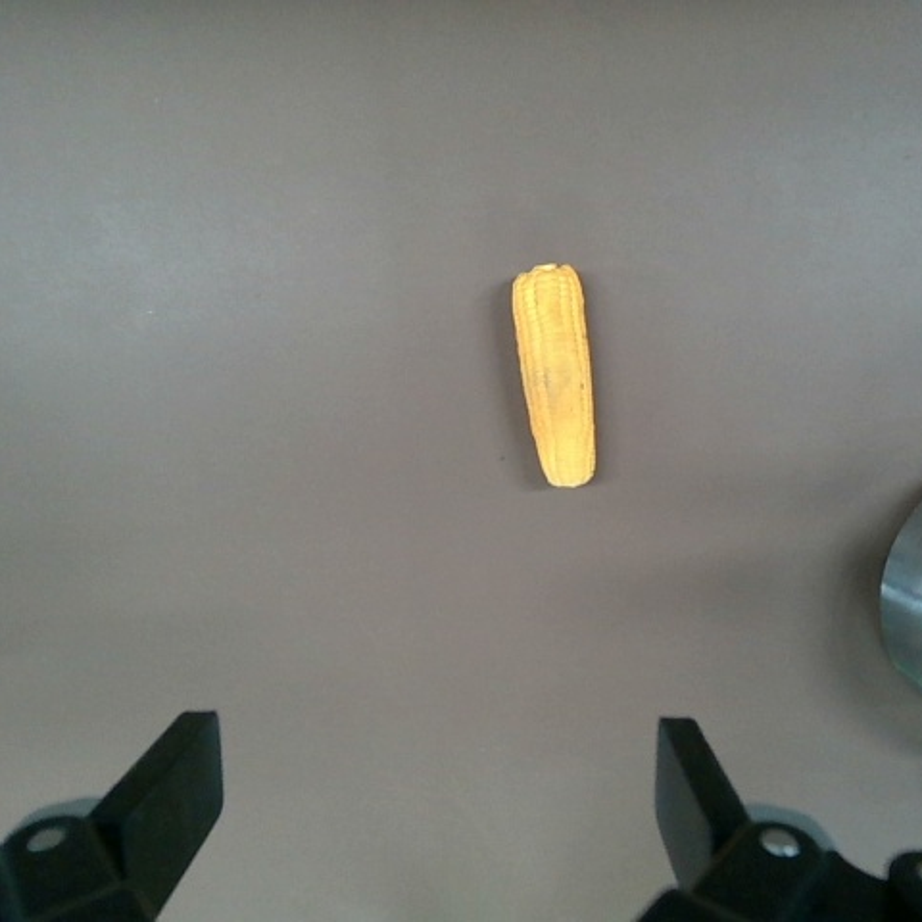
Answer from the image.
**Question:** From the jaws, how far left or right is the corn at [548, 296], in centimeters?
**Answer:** right 5.0

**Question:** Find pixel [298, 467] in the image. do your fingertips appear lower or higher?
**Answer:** lower

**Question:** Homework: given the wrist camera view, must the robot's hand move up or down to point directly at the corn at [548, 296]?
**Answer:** up

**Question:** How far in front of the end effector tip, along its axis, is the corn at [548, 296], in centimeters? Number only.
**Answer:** 35.3

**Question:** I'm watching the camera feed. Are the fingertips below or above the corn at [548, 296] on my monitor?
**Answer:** below

